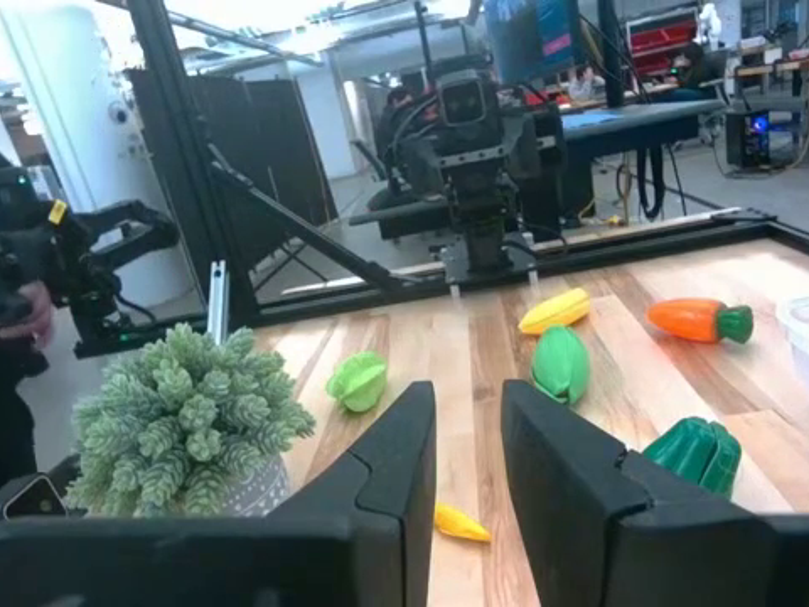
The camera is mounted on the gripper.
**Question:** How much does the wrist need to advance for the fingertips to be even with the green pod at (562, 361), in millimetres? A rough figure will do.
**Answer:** 306

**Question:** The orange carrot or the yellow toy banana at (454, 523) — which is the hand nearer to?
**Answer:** yellow toy banana

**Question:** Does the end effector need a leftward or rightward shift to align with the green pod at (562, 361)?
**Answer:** right

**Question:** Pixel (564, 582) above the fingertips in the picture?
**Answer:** no

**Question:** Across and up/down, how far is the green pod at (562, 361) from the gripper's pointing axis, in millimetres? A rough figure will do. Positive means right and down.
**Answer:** (106, 142)

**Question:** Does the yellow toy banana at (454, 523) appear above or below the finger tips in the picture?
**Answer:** below

